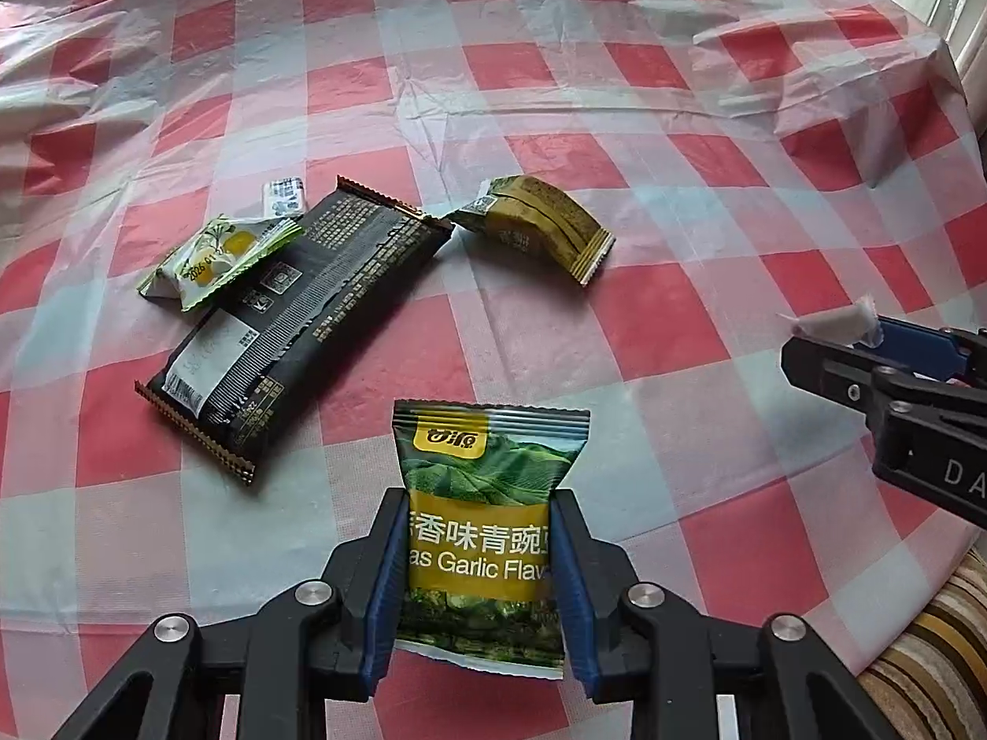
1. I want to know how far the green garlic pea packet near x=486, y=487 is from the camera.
roughly 116 mm
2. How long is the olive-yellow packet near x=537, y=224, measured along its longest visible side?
roughly 63 mm
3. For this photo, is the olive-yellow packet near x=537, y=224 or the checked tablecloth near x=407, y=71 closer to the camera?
the olive-yellow packet
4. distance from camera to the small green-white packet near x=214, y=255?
roughly 170 mm
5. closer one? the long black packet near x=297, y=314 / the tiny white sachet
the long black packet
